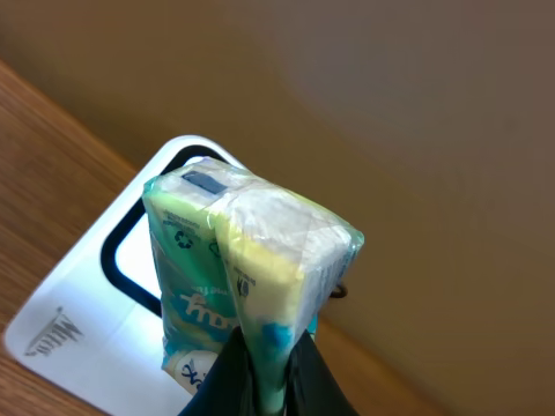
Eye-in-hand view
Compute the norm of the vector from pixel column 548, row 134 to pixel column 392, row 35. (in m) Round it. Format: JSON Answer: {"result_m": 0.10}
What is the distance between the camera and pixel column 176, row 106 in m? Round it. Format: JSON Answer: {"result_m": 0.25}
How far is pixel column 548, row 134 from where the picture was taken in m? Round it. Format: JSON Answer: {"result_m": 0.20}
What distance is pixel column 375, row 97 from the camera at in m? Round it. Format: JSON Answer: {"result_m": 0.21}
